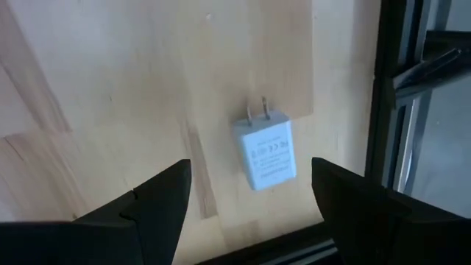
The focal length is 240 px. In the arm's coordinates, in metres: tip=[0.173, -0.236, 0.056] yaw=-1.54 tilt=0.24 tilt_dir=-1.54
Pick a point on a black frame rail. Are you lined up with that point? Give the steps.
Black frame rail: pixel (388, 96)
Where the gripper would land: (225, 124)
Offset right in the image ≈ 0.118 m
Offset up in the image ≈ 0.018 m
Image right, in the arm's axes = (cos(yaw), sin(yaw)) = (cos(-1.54), sin(-1.54)) = (0.031, -1.000)
Image up, in the arm's axes = (-sin(yaw), cos(yaw)) = (1.000, 0.031)
Move = offset right × image right + offset up × image up = 0.118 × (0.031, -1.000) + 0.018 × (1.000, 0.031) = (0.022, -0.117) m
New position = tip + move = (0.173, -0.236) + (0.022, -0.117) = (0.195, -0.353) m
Length of the move = √(0.022² + (-0.117)²) = 0.119 m
Lined up (within 0.02 m)? 0.119 ≥ 0.02, so no
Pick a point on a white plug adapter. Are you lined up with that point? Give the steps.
White plug adapter: pixel (266, 154)
Where the gripper would land: (225, 124)
Offset right in the image ≈ 0.023 m
Offset up in the image ≈ -0.016 m
Image right, in the arm's axes = (cos(yaw), sin(yaw)) = (cos(-1.54), sin(-1.54)) = (0.031, -1.000)
Image up, in the arm's axes = (-sin(yaw), cos(yaw)) = (1.000, 0.031)
Move = offset right × image right + offset up × image up = 0.023 × (0.031, -1.000) + (-0.016) × (1.000, 0.031) = (-0.015, -0.023) m
New position = tip + move = (0.173, -0.236) + (-0.015, -0.023) = (0.158, -0.259) m
Length of the move = √((-0.015)² + (-0.023)²) = 0.027 m
Lined up (within 0.02 m)? 0.027 ≥ 0.02, so no
